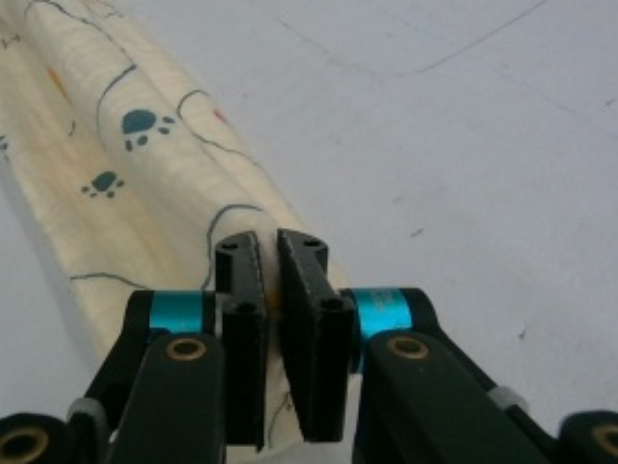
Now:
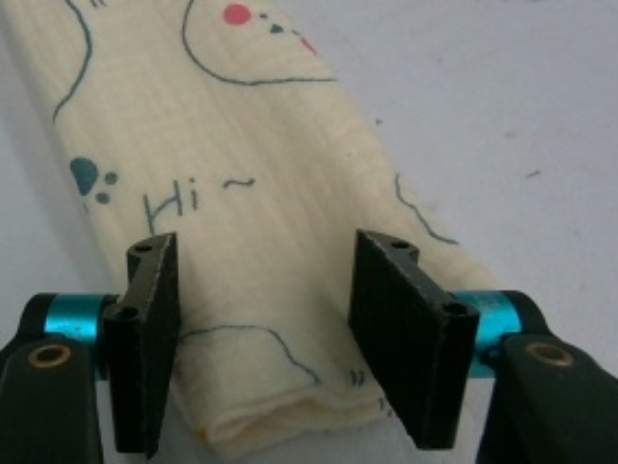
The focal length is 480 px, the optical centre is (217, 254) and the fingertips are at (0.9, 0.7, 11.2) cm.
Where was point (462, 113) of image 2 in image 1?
[357, 187]
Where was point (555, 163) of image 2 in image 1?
[435, 220]
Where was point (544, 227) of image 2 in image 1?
[424, 280]
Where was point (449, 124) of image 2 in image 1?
[346, 199]
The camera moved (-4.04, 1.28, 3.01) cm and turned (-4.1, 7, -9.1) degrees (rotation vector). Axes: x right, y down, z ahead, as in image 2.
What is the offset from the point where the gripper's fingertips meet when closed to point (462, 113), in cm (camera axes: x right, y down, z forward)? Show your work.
Match in image 1: (357, 187)
Lens distortion: small
Corrected for the turn = (357, 187) rotated by (4.1, -7, 9.1) degrees = (308, 172)
Parallax in x = 308 - 462 = -154 px
Pixels from centre = 308 - 217 = 91 px
Depth = (focal length × move right - pixels from centre × move ahead) / parallax = (480 × (-4.04) - 91 × 3.01) / (-154) = (-1939.2 - 273.91) / (-154) = -2213.11 / (-154) = 14.4 cm
Right of the camera = (x - centre x) × depth / focal length = (462 - 217) × 14.4 / 480 = 7.3 cm
Down from the camera = (y - centre y) × depth / focal length = (113 - 254) × 14.4 / 480 = -4.2 cm
From the fingertips = (right, down, depth) - fingertips = (7.3, -4.2, 14.4) - (0.9, 0.7, 11.2) = (6.4, -4.9, 3.2) cm
Between the fingers? no
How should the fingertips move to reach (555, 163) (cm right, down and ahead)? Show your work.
Match in image 1: (435, 220)
Lens distortion: small
Corrected for the turn = (435, 220) rotated by (4.1, -7, 9.1) degrees = (374, 217)
Parallax in x = 374 - 555 = -181 px
Pixels from centre = 374 - 217 = 157 px
Depth = (focal length × move right - pixels from centre × move ahead) / parallax = (480 × (-4.04) - 157 × 3.01) / (-181) = (-1939.2 - 472.57) / (-181) = -2411.77 / (-181) = 13.3 cm
Right of the camera = (x - centre x) × depth / focal length = (555 - 217) × 13.3 / 480 = 9.4 cm
Down from the camera = (y - centre y) × depth / focal length = (163 - 254) × 13.3 / 480 = -2.5 cm
From the fingertips = (right, down, depth) - fingertips = (9.4, -2.5, 13.3) - (0.9, 0.7, 11.2) = (8.5, -3.2, 2.1) cm
Between the fingers? no
